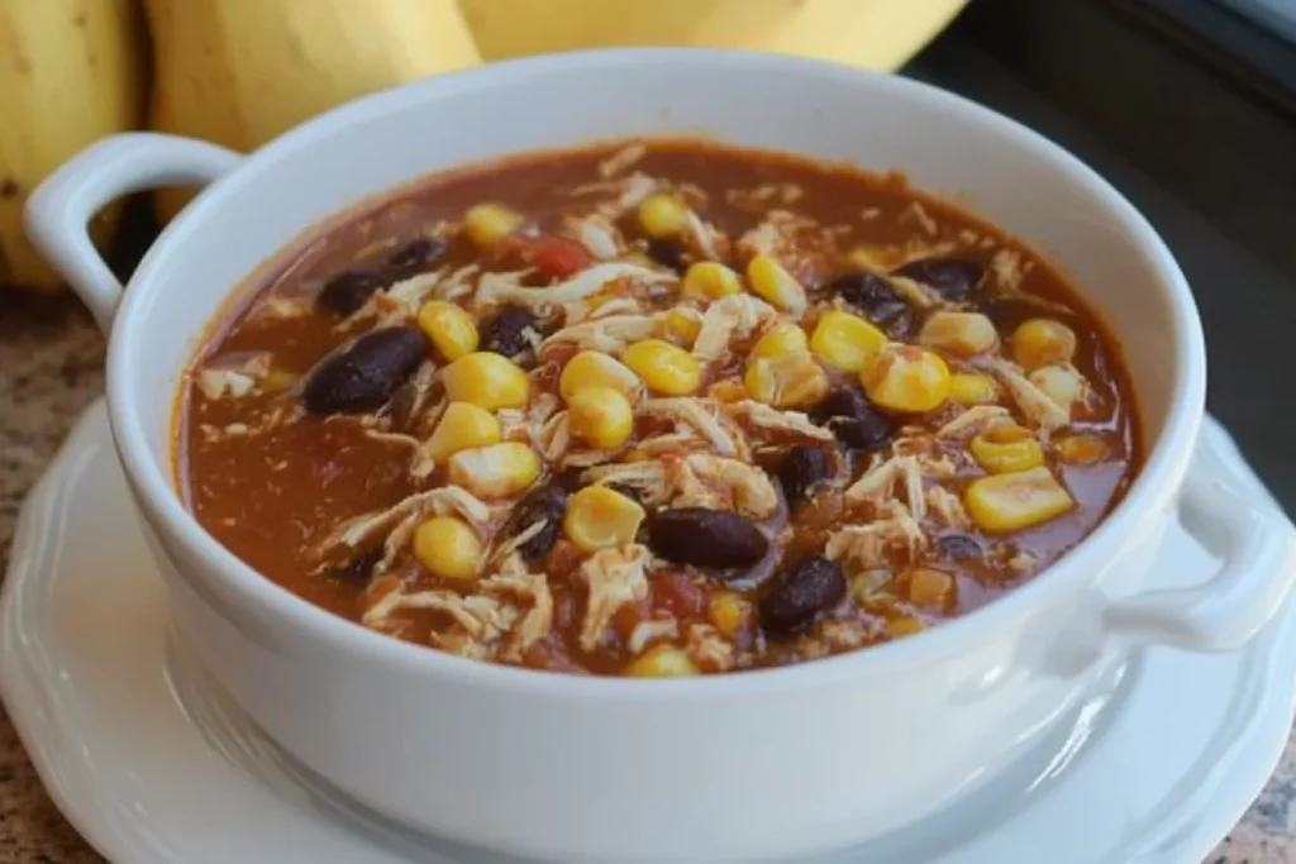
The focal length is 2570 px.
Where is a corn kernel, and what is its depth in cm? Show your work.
Pixel: (1016, 500)
Endpoints: (966, 504), (1070, 493)
Span in the image = √((1070 − 966)² + (504 − 493)²) = 105 px
Actual span ≈ 1.2 cm
Depth = focal length × actual span ÷ span in the image = 2570 × 1.2 ÷ 105 = 29.4 cm
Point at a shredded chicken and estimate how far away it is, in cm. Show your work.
Pixel: (565, 287)
Endpoints: (477, 299), (671, 275)
Span in the image = √((671 − 477)² + (299 − 275)²) = 195 px
Actual span ≈ 2.6 cm
Depth = focal length × actual span ÷ span in the image = 2570 × 2.6 ÷ 195 = 34.3 cm
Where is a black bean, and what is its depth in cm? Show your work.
Pixel: (365, 371)
Endpoints: (306, 404), (427, 337)
Span in the image = √((427 − 306)² + (404 − 337)²) = 138 px
Actual span ≈ 1.7 cm
Depth = focal length × actual span ÷ span in the image = 2570 × 1.7 ÷ 138 = 31.7 cm
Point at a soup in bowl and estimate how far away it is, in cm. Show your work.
Pixel: (656, 414)
Endpoints: (182, 420), (1129, 407)
Span in the image = √((1129 − 182)² + (420 − 407)²) = 947 px
Actual span ≈ 11.6 cm
Depth = focal length × actual span ÷ span in the image = 2570 × 11.6 ÷ 947 = 31.5 cm
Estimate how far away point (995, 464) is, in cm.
30.5
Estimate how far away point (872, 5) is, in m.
0.394
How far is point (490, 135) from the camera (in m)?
0.358
